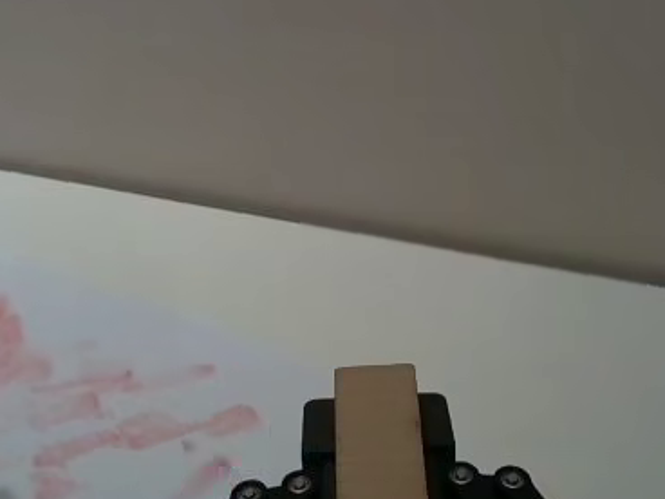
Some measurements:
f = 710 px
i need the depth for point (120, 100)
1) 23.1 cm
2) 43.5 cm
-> 2
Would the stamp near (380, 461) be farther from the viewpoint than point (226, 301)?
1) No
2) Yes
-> 1
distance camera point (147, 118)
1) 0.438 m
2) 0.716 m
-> 1
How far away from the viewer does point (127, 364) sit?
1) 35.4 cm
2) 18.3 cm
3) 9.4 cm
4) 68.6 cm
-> 1
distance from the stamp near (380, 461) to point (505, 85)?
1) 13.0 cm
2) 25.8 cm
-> 2
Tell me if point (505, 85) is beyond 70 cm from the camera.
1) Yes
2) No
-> 2
